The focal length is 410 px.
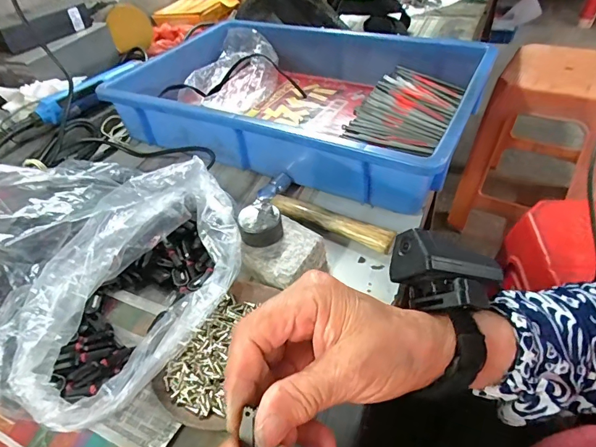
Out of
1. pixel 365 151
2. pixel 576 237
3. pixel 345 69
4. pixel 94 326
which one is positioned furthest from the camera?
pixel 345 69

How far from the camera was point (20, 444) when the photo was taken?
0.907 feet

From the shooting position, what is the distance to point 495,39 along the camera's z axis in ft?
7.601

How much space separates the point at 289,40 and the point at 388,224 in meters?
0.371

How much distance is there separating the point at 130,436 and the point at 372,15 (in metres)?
0.794

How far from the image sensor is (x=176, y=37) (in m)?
0.738

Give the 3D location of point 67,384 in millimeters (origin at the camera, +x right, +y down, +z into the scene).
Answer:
(-164, 115, 292)

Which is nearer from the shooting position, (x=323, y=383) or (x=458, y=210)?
(x=323, y=383)

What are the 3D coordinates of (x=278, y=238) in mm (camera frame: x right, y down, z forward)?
(-17, 13, 363)

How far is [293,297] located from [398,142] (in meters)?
0.309

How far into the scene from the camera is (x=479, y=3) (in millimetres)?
914

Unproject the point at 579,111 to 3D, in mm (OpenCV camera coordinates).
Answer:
(653, -261, 952)

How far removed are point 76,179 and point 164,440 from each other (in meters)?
0.263

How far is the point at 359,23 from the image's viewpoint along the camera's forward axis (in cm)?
82.6

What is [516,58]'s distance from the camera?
3.664ft

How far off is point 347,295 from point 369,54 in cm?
47.9

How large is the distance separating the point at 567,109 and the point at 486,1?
313 mm

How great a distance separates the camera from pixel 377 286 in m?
0.355

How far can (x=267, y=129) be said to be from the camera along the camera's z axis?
0.413 m

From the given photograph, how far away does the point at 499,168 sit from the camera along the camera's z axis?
1.563 meters

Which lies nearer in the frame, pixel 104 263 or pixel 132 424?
pixel 132 424

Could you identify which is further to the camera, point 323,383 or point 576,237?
point 576,237

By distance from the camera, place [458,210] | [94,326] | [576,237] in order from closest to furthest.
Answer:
[94,326] < [576,237] < [458,210]
